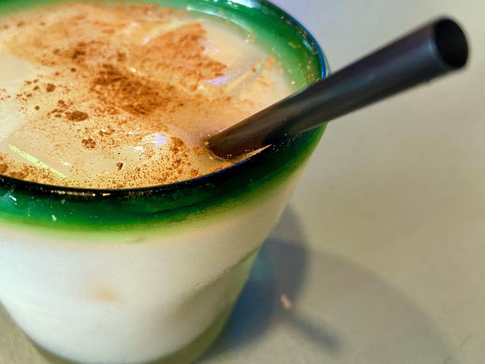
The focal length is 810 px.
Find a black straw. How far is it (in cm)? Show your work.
Position in the image: (350, 87)
Endpoints: (212, 150), (466, 37)
Size in the image = sqrt((466 - 212)**2 + (150 - 37)**2) = 278 px
True size ~ 4.7 cm
Distance = focal length * true size / size in the image = 810 * 4.7 / 278 = 13.7 cm
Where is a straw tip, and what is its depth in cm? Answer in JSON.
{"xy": [451, 43], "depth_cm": 12.4}
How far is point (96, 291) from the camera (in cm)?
16.9
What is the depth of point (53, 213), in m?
0.148
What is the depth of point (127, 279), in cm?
16.5
